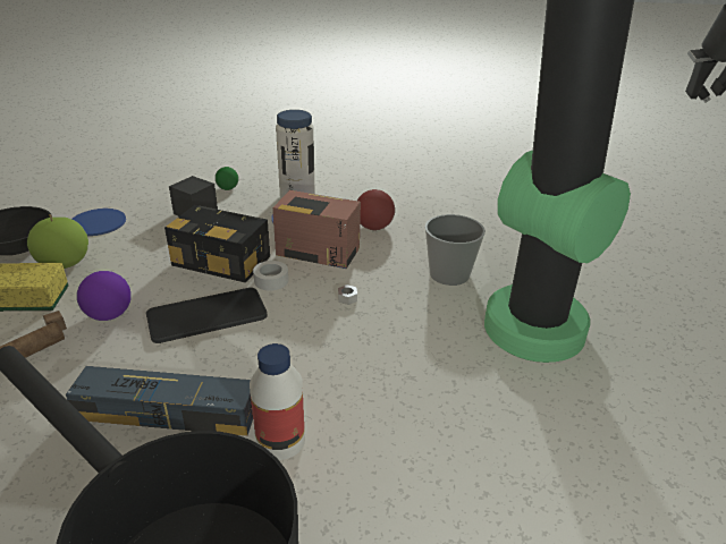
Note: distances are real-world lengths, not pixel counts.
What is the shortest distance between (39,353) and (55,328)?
1.37 inches

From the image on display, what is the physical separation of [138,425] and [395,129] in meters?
0.956

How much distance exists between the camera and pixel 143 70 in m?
1.758

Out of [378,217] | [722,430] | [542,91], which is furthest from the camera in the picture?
[378,217]

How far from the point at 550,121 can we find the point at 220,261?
0.487 m

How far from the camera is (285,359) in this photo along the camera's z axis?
55.8cm

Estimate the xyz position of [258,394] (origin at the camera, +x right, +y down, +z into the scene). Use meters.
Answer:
(-0.098, 0.115, 0.567)

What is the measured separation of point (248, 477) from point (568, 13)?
1.628 ft

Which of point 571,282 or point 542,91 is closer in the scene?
point 542,91

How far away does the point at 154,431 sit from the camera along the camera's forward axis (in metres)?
0.637

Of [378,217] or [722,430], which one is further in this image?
[378,217]

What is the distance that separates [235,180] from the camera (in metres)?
1.098

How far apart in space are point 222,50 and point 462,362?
62.98 inches

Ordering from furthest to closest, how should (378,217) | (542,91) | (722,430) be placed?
(378,217) > (722,430) > (542,91)

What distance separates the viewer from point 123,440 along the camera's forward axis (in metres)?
0.626

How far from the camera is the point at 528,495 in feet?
1.897

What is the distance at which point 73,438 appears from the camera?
1.646 feet

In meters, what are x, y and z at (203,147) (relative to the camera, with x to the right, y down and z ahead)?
(-0.336, -0.263, 1.284)

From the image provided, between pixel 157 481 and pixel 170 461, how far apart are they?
0.072 feet

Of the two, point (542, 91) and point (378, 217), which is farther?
point (378, 217)

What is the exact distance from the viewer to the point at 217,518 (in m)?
0.548

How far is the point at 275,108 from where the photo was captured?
150.7cm

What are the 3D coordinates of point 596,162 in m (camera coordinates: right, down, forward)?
(0.239, -0.112, 0.618)
